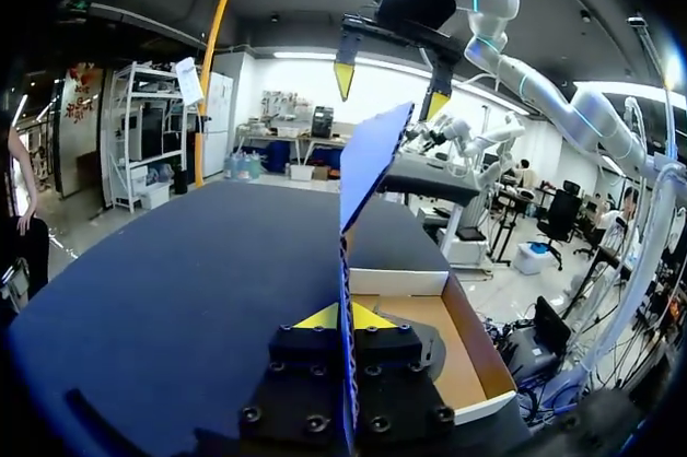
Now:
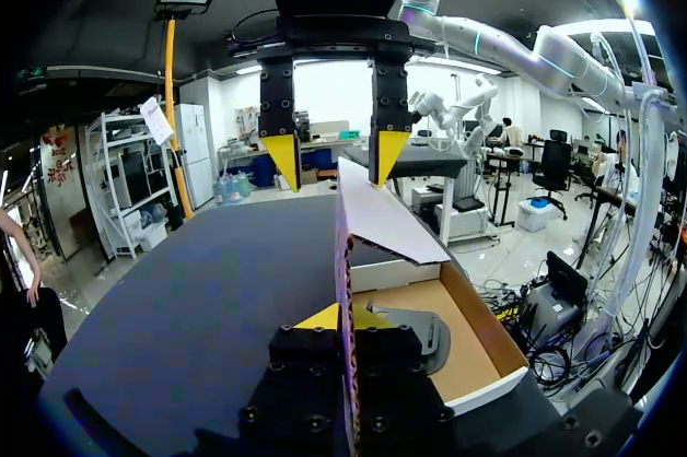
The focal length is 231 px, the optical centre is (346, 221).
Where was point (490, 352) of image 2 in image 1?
[480, 374]
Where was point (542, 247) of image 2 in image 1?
[532, 291]
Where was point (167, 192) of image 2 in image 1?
[179, 156]
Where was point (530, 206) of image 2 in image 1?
[529, 249]
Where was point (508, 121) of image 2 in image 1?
[525, 163]
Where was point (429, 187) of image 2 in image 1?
[435, 209]
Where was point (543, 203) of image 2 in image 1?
[542, 250]
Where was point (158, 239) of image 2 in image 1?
[160, 199]
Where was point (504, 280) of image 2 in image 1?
[490, 315]
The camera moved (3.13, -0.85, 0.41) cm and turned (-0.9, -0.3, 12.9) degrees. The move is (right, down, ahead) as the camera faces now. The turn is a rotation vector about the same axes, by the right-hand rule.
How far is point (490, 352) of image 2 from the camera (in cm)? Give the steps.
In image 1: (480, 374)
Lens distortion: too large to triangulate
Estimated depth ≈ 16.7 cm
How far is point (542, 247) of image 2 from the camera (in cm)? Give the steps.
In image 1: (532, 291)
Lens distortion: too large to triangulate
Estimated depth ≈ 156.5 cm
